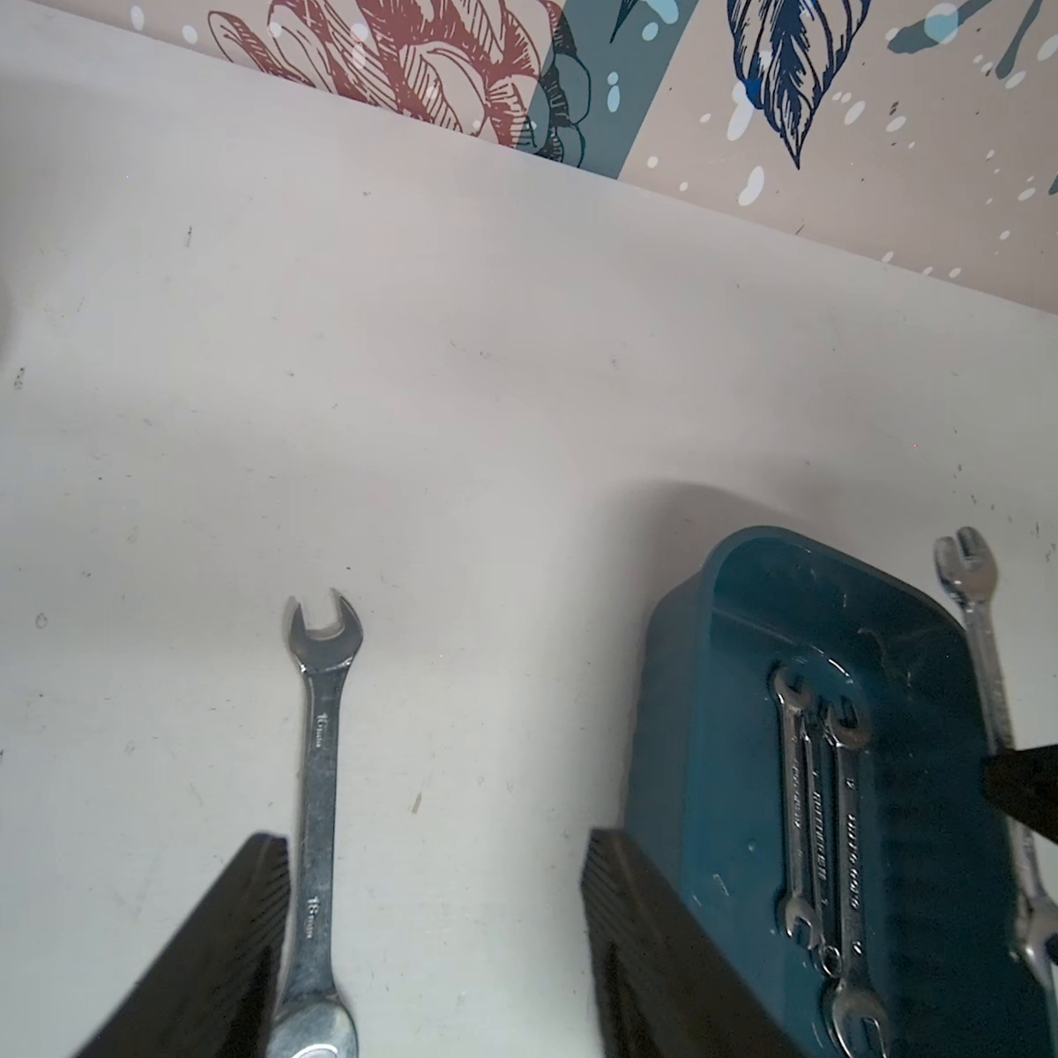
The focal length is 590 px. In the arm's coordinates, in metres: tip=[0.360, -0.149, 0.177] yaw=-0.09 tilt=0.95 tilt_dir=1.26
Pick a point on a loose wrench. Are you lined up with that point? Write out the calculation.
Loose wrench: pixel (314, 778)
Spot straight below the gripper: (323, 836)
Error right in the picture ≈ -0.006 m
Error up in the picture ≈ 0.021 m
Picture right, in the arm's axes = (cos(yaw), sin(yaw)) = (cos(-0.09), sin(-0.09)) = (0.996, -0.090)
Picture up, in the arm's axes = (-sin(yaw), cos(yaw)) = (0.090, 0.996)
Move = error right × picture right + error up × picture up = -0.006 × (0.996, -0.090) + 0.021 × (0.090, 0.996) = (-0.004, 0.021) m
Goal = tip + move = (0.360, -0.149) + (-0.004, 0.021) = (0.356, -0.128) m
Length of the move = √((-0.004)² + 0.021²) = 0.021 m
Lined up (within 0.02 m)? 0.021 ≥ 0.02, so no
